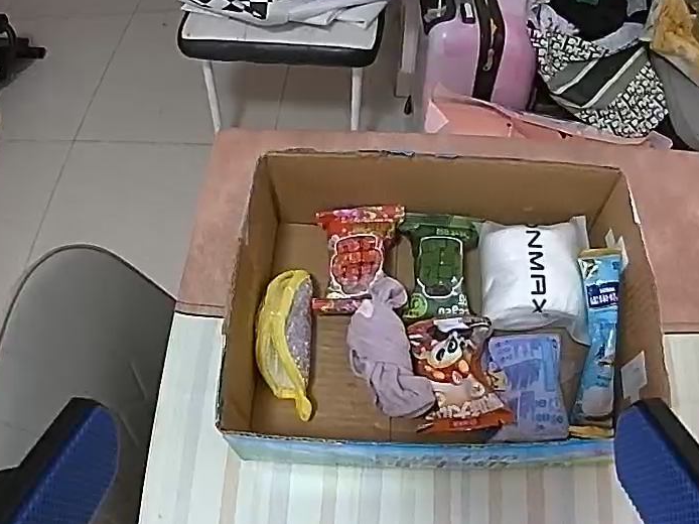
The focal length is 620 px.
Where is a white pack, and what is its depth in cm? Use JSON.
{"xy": [527, 278], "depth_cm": 52.2}
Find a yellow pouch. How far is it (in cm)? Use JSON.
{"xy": [287, 338], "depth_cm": 51.0}
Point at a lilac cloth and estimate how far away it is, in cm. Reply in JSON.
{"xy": [383, 355], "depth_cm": 50.1}
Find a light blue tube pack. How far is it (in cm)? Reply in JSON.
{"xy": [598, 344], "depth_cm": 50.8}
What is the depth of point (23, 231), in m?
1.470
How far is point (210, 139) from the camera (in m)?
1.634
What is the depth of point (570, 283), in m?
0.522
